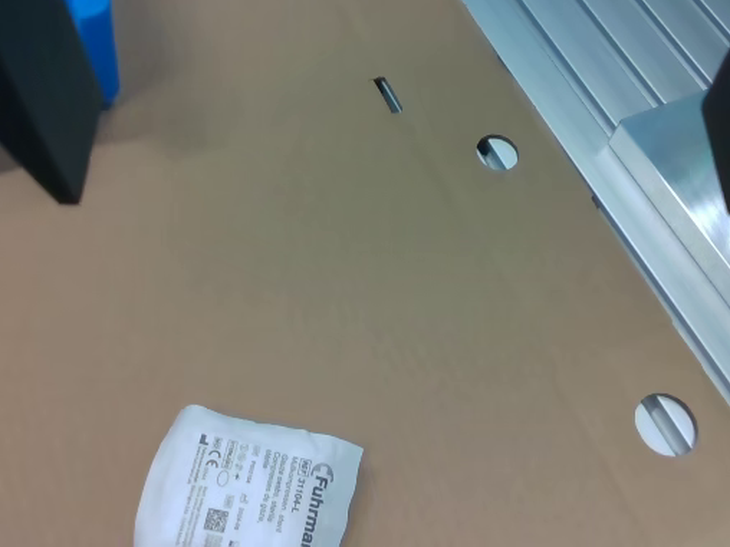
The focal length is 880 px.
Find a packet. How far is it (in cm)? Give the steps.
Position in the image: (250, 481)
Opposite edges: (148, 471), (346, 516)
Span in the image = √((346 - 148)² + (516 - 471)²) = 203 px
Physical span ≈ 8.5 cm
Depth = focal length × physical span / span in the image = 880 × 8.5 / 203 = 36.8 cm
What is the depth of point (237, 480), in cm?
36.8
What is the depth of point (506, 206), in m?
0.50
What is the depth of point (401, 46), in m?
0.55
